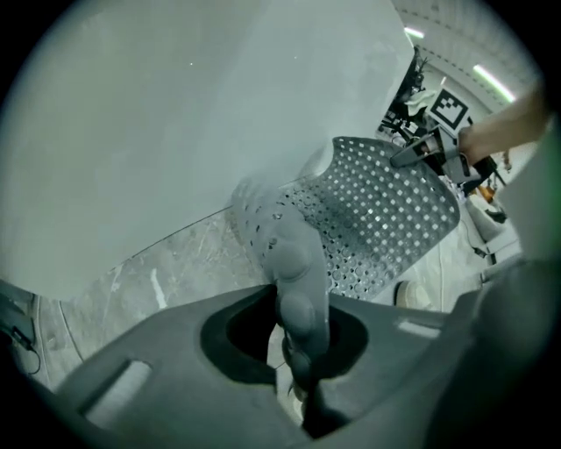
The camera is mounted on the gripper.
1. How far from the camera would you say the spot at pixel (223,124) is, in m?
Around 0.167 m
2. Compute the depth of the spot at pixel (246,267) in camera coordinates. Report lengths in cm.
Around 25.3 cm
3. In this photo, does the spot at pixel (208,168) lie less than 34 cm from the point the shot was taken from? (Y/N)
Y
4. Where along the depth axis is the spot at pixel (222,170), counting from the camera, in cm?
Around 23.3 cm
